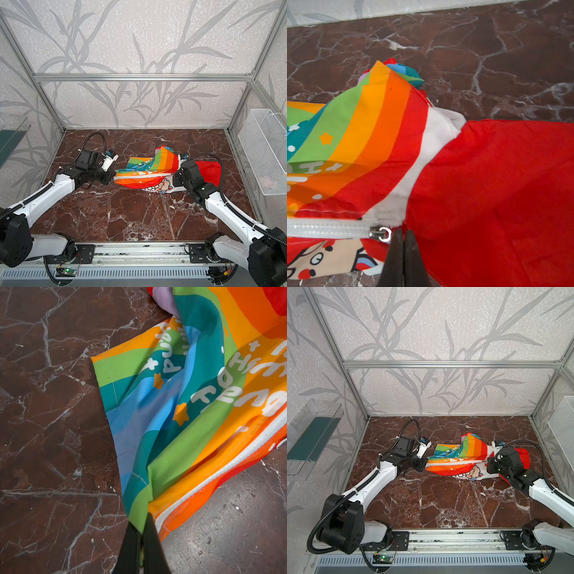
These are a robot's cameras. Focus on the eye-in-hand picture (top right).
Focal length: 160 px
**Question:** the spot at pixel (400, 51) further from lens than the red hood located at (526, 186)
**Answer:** yep

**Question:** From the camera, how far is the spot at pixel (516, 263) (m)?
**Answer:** about 0.182 meters

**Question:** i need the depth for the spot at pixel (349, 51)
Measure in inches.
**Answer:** about 13.4 inches

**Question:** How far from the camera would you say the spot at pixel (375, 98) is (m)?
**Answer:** about 0.216 meters

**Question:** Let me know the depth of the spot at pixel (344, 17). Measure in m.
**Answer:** about 0.413 meters

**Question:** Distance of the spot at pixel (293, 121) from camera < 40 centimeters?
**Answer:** yep

